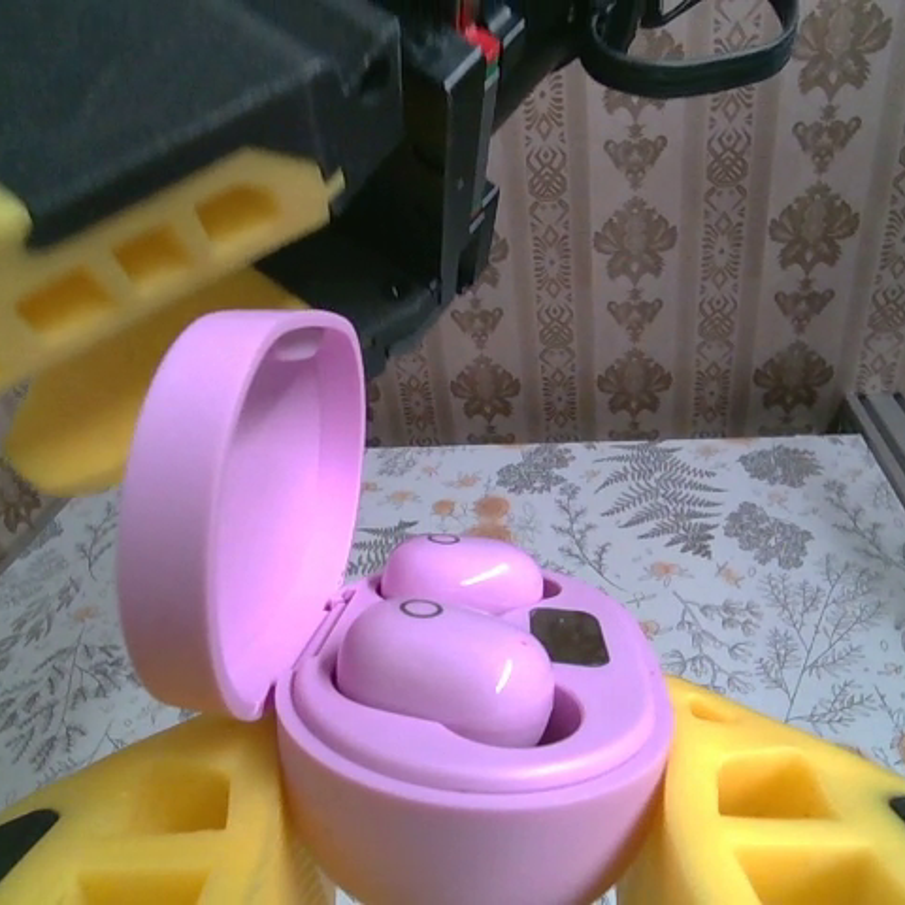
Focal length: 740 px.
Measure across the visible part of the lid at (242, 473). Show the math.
Physical size ≈ 3.5 cm
Edges: (215, 710), (262, 311)
Size in pixels = √((262 − 215)² + (710 − 311)²) = 402 px
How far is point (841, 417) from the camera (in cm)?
66.1
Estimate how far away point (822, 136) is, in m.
0.548
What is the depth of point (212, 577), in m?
0.055
